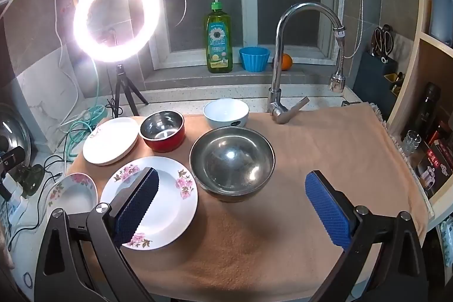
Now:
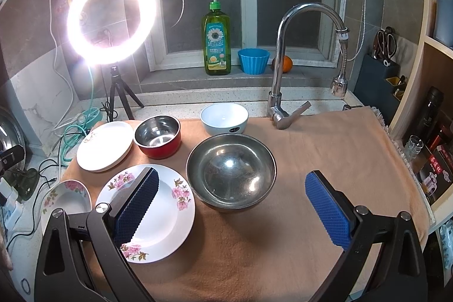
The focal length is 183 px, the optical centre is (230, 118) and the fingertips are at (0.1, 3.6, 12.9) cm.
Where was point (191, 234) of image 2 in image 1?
[193, 222]
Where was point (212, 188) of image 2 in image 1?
[214, 177]
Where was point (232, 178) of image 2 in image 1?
[233, 169]
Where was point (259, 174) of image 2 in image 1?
[259, 164]
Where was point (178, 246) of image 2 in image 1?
[180, 234]
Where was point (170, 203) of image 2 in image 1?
[174, 193]
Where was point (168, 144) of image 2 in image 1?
[172, 138]
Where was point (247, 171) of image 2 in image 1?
[248, 161]
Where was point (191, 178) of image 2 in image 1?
[194, 168]
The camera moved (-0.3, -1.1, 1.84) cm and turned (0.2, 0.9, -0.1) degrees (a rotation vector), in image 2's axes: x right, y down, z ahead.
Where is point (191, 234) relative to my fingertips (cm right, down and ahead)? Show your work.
Same point in image 1: (193, 222)
Lens distortion: too large to triangulate
Estimated depth ≈ 25.1 cm
Right of the camera ≈ -6.4 cm
Down from the camera ≈ 19.0 cm
From the fingertips = (right, down, depth) - fingertips = (-6.4, 19.0, 25.1) - (0.1, 3.6, 12.9) = (-6.5, 15.4, 12.2) cm
If I closed now, would that point be between the fingertips? no
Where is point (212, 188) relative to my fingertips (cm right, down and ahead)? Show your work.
Same point in image 1: (214, 177)
Lens distortion: too large to triangulate
Estimated depth ≈ 27.7 cm
Right of the camera ≈ -3.0 cm
Down from the camera ≈ 11.2 cm
From the fingertips = (right, down, depth) - fingertips = (-3.0, 11.2, 27.7) - (0.1, 3.6, 12.9) = (-3.1, 7.6, 14.8) cm
If I closed now, would that point be between the fingertips? no
